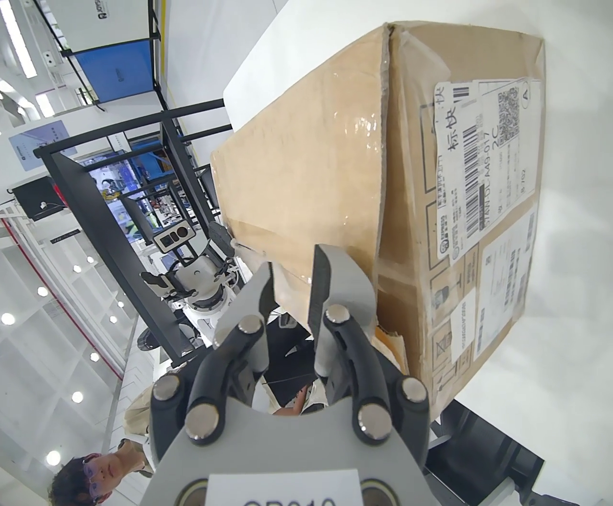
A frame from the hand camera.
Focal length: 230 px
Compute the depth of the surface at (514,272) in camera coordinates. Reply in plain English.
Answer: Seen from the camera, the surface at (514,272) lies at a depth of 18.0 cm.
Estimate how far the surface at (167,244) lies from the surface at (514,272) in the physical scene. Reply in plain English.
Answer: A straight line from the surface at (514,272) to the surface at (167,244) would be 44.8 cm long.
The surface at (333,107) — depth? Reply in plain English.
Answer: The surface at (333,107) lies at roughly 9.7 cm from the camera.
